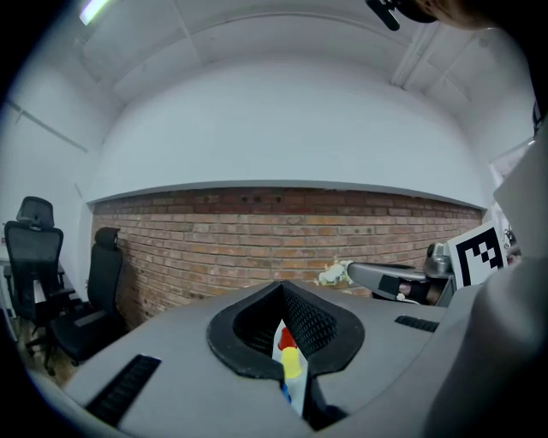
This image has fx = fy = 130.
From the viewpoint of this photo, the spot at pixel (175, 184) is 24 inches away.
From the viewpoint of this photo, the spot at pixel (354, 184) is 23 inches away.
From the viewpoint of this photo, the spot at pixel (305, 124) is 24 inches away.
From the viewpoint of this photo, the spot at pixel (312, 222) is 27 inches away.
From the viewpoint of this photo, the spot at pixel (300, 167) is 23 inches away.
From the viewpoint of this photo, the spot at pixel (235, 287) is 25 inches away.
